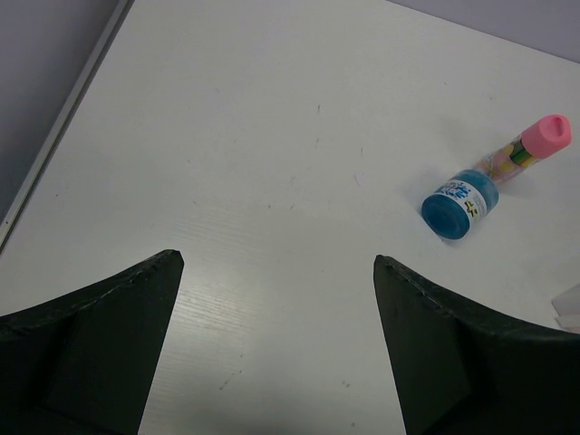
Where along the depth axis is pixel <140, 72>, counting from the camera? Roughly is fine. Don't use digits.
Four hundred seventy millimetres

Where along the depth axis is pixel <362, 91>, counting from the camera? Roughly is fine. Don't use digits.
Five hundred twenty-seven millimetres

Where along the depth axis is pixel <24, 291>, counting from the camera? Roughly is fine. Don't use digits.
Three hundred sixty-one millimetres

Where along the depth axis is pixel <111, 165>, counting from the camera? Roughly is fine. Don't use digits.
Four hundred twenty-one millimetres

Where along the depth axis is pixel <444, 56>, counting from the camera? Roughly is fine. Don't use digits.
Five hundred eighty-four millimetres

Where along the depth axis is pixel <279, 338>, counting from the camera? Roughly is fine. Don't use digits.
Three hundred ninety millimetres

